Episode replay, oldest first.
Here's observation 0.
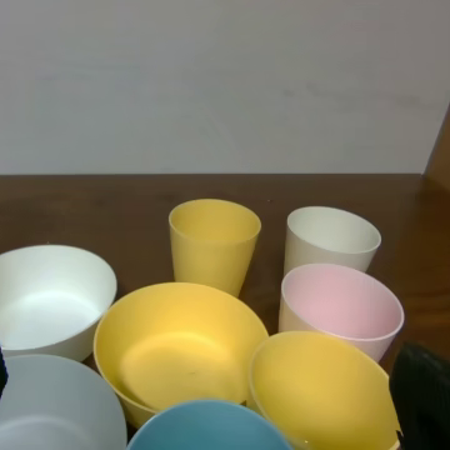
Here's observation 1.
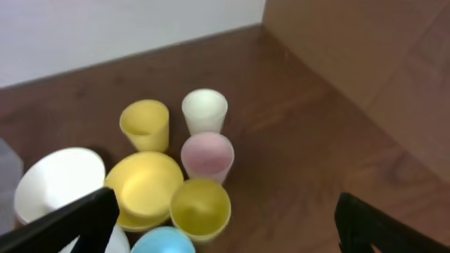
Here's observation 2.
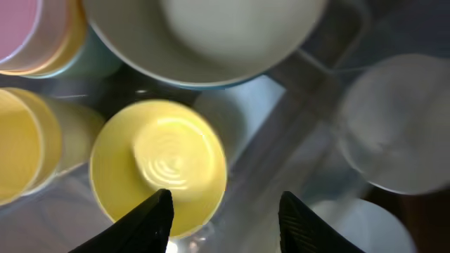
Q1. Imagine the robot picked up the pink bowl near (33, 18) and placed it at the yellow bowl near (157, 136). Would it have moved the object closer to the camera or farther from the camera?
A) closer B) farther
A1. B) farther

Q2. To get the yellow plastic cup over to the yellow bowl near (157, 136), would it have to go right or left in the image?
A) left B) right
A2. B) right

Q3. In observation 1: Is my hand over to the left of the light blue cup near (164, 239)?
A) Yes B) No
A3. B) No

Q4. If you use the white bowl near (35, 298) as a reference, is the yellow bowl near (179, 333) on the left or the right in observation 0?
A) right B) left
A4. A) right

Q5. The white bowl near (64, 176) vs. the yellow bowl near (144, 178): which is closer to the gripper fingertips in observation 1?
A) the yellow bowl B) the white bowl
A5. A) the yellow bowl

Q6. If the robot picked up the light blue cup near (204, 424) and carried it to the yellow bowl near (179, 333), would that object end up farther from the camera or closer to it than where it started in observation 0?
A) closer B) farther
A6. B) farther

